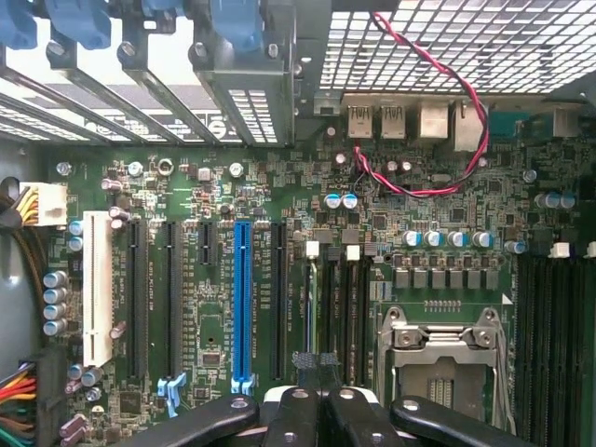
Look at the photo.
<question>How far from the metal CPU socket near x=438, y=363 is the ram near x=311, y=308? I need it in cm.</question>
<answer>Just about 8.1 centimetres.</answer>
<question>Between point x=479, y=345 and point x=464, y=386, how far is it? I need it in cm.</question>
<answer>I get 2.6 centimetres.</answer>
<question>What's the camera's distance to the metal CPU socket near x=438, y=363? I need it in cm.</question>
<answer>21.3 centimetres from the camera.</answer>
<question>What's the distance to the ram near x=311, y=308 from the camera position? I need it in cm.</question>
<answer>About 21.1 centimetres.</answer>
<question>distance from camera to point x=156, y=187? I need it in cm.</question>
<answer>Point x=156, y=187 sits about 21.4 centimetres away.</answer>
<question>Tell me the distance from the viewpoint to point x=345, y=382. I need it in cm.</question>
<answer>I'd say 21.2 centimetres.</answer>
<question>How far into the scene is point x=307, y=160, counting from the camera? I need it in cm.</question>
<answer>Looks like 21.4 centimetres.</answer>
